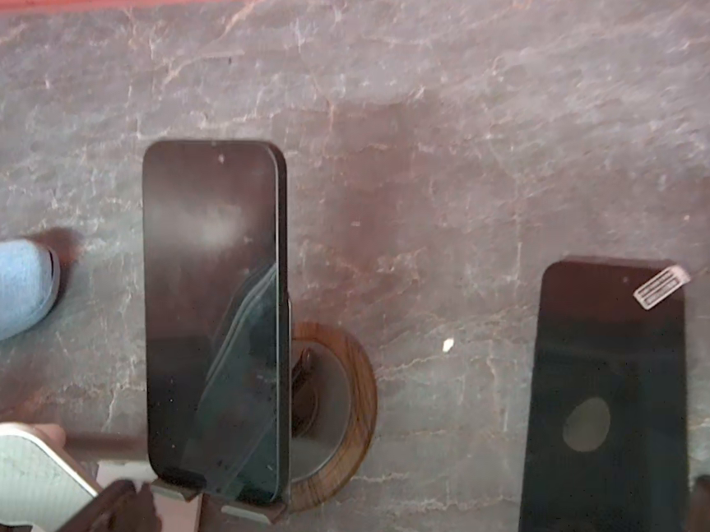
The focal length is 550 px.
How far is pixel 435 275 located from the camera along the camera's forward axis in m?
0.333

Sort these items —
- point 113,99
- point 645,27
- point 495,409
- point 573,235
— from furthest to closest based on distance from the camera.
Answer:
point 113,99, point 645,27, point 573,235, point 495,409

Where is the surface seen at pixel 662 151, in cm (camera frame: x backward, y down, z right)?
(-31.4, -6.5, 18.6)

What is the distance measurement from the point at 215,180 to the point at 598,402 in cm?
20.6

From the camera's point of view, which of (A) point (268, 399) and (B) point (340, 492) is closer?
(A) point (268, 399)

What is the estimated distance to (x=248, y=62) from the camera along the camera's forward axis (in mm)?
461

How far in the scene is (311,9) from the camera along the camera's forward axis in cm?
46.4

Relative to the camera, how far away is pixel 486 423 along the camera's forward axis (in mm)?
292

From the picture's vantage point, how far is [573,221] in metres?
0.316

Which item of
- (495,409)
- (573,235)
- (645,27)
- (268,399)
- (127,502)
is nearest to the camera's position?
(127,502)

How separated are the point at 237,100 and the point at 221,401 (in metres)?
0.264

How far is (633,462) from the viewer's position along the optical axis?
25.8cm

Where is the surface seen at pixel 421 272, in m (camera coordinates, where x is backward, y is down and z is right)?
(-0.336, 0.002, 0.042)

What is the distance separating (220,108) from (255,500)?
11.58 inches

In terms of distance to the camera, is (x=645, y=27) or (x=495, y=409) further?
(x=645, y=27)

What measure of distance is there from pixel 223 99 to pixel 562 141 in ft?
0.887

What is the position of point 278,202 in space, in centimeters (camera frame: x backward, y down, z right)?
(-23.0, -2.6, -3.0)

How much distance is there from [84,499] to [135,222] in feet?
0.707

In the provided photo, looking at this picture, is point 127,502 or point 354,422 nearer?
point 127,502

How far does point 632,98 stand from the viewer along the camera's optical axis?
1.096ft

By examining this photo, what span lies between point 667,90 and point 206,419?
0.319 metres

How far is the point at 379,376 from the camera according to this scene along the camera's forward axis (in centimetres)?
32.0

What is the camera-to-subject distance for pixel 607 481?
0.259 meters
